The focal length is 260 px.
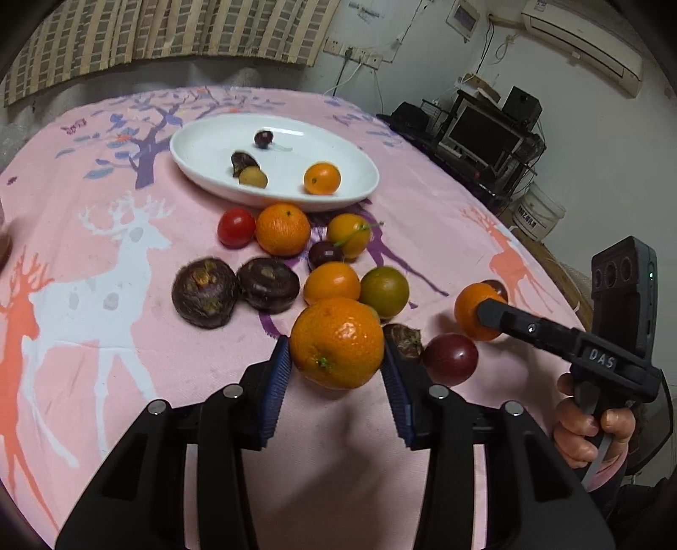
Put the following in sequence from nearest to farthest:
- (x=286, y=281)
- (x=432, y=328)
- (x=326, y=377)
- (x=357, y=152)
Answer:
1. (x=326, y=377)
2. (x=286, y=281)
3. (x=432, y=328)
4. (x=357, y=152)

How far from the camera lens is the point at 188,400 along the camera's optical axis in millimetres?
112

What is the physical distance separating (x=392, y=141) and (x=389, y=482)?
23.57 inches

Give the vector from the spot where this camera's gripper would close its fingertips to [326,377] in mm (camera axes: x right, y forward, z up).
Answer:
(-3, -30, -5)

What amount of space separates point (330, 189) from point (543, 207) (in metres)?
1.326

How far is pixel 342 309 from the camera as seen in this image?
107 millimetres

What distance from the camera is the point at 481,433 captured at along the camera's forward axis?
6.0 cm

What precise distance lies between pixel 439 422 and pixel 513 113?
1614 millimetres

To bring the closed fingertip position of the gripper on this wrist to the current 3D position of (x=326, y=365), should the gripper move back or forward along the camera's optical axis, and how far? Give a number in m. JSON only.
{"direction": "back", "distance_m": 0.032}

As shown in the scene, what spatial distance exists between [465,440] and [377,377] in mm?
107

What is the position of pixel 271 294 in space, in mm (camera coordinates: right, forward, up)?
(-39, 157, -10)

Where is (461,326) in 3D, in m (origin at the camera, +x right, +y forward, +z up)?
(0.095, 0.176, -0.036)

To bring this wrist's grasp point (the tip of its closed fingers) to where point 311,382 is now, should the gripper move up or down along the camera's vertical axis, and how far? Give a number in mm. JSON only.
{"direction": "down", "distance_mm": 26}

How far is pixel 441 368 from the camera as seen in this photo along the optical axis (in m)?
0.152

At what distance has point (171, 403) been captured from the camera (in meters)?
0.106

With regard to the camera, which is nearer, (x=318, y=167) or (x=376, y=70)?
(x=318, y=167)

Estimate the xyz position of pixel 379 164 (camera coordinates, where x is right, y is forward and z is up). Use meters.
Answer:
(0.075, 0.407, 0.194)

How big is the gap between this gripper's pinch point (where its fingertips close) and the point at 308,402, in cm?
3.8

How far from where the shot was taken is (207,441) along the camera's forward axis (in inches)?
2.05

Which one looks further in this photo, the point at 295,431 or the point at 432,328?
the point at 432,328

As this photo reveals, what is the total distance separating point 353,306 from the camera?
0.111 m

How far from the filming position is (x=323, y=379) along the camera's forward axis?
0.334 ft

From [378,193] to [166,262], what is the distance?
270 mm

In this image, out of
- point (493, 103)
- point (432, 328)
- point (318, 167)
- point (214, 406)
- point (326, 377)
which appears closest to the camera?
point (214, 406)

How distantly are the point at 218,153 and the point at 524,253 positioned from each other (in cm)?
52.4

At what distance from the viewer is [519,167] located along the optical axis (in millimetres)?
1012

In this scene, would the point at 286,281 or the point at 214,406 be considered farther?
the point at 286,281
